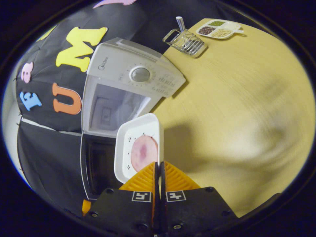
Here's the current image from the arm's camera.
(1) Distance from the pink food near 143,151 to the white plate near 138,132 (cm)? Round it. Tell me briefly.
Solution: That's roughly 6 centimetres.
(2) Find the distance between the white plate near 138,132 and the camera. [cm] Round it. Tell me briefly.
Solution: Somewhere near 22 centimetres.
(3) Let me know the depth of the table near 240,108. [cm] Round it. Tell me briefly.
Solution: 15 centimetres.
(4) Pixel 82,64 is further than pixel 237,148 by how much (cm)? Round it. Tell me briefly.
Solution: The gap is 30 centimetres.
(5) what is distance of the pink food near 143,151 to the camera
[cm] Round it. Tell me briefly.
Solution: 18 centimetres or so.
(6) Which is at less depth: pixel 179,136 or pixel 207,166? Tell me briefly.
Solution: It looks like pixel 207,166 is nearer.
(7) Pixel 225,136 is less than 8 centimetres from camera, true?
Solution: no
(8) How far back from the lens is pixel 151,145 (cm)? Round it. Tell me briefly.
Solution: It's roughly 17 centimetres from the lens.
